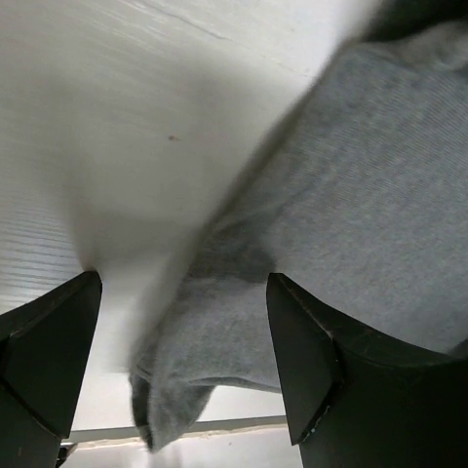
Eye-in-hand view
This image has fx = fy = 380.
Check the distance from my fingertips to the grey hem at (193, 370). 0.073 m.
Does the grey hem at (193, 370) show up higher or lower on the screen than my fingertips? Lower.
